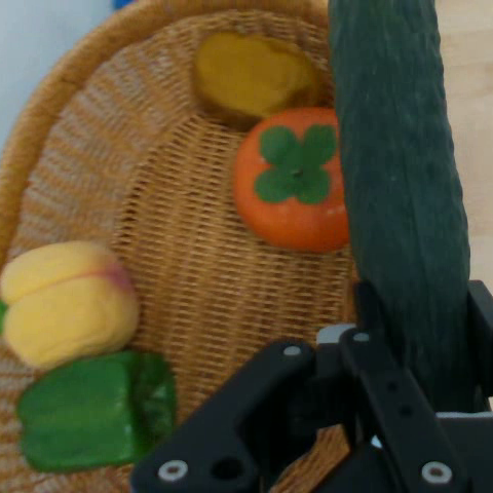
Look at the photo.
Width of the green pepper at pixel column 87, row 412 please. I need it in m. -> 0.06
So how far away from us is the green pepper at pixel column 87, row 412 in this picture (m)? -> 0.34
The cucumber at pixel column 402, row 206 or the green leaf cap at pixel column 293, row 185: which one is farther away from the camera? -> green leaf cap
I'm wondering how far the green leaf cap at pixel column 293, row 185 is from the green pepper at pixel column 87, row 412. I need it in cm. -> 17
